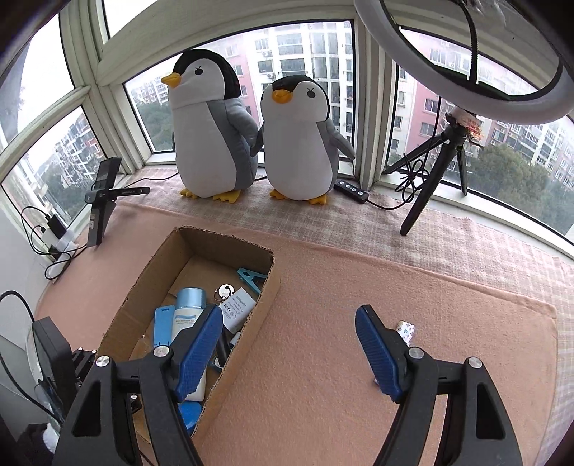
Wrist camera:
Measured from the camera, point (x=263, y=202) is 39.9 cm away.
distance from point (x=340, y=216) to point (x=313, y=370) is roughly 24.3 cm
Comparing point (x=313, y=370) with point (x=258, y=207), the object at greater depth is point (x=258, y=207).
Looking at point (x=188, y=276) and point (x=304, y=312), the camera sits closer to point (x=304, y=312).
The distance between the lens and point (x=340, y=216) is 35.9 cm.
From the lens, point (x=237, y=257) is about 28.8 cm away.
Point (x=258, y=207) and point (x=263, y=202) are 1.4 cm apart.
